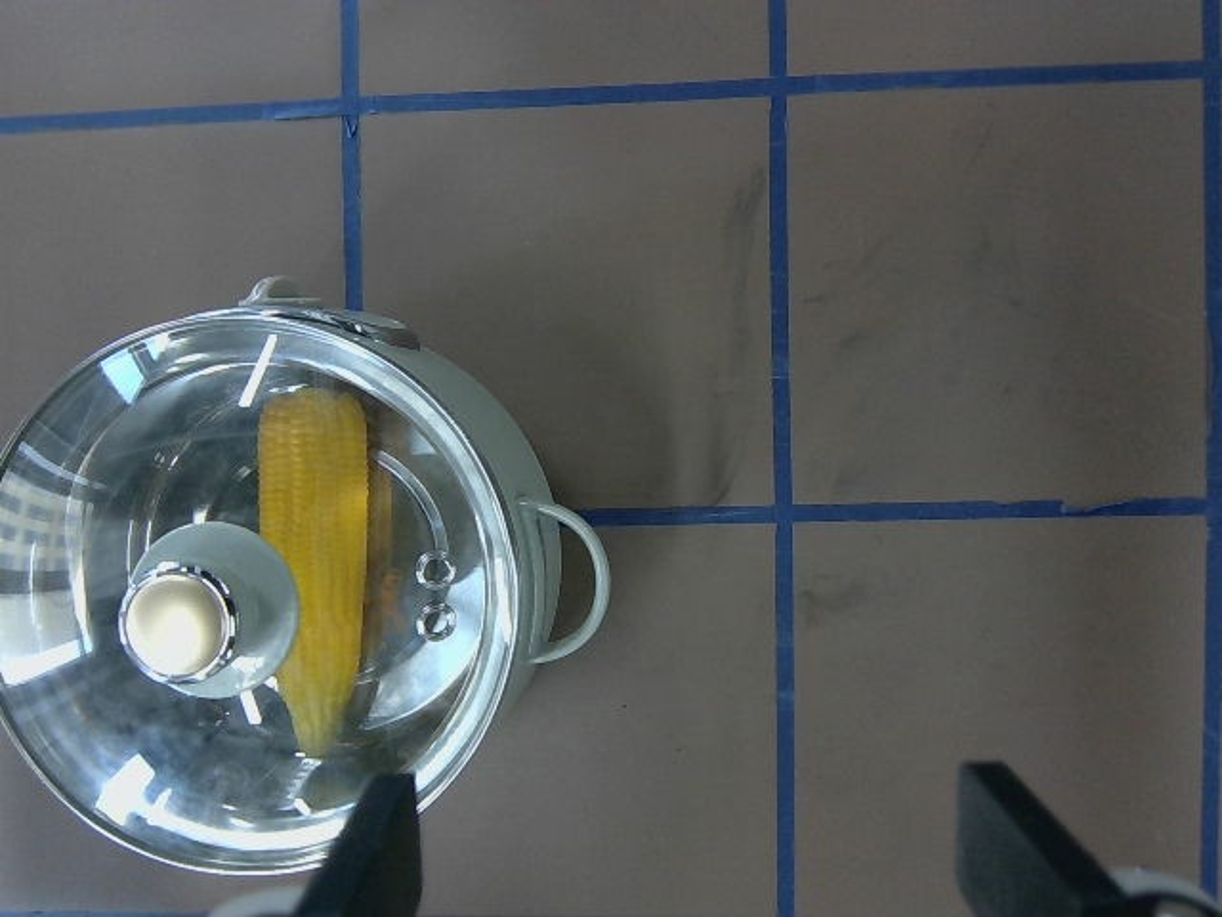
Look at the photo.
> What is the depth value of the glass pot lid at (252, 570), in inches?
roughly 13.4in
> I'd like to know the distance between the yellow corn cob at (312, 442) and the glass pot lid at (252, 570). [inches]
roughly 3.5in
